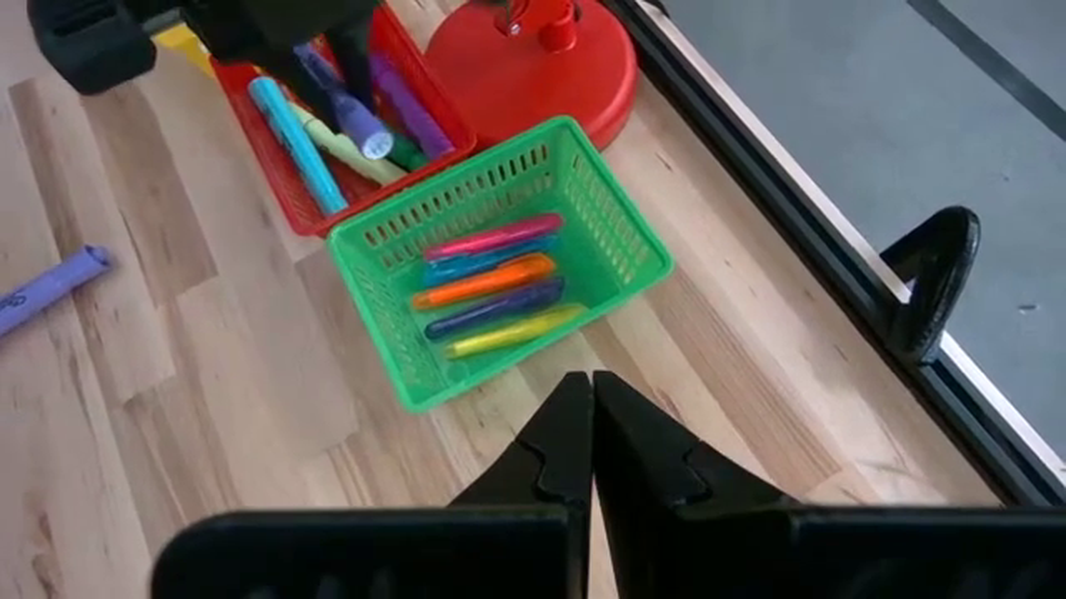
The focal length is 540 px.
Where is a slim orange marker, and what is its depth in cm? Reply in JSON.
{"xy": [527, 268], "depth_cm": 32.3}
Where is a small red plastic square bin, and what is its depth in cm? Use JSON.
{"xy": [390, 40], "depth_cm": 35.8}
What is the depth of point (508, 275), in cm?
32.3
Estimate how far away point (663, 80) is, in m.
0.376
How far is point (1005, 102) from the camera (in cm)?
138.7
